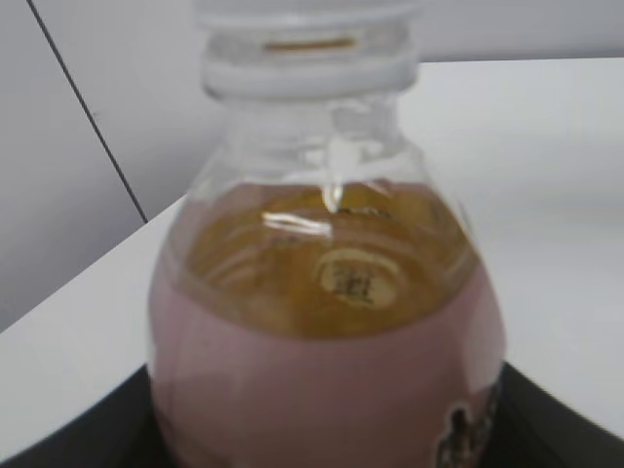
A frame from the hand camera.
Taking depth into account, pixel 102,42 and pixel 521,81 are 16.6 inches apart.
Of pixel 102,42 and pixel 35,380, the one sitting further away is pixel 102,42.
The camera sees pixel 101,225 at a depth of 20.1 inches.
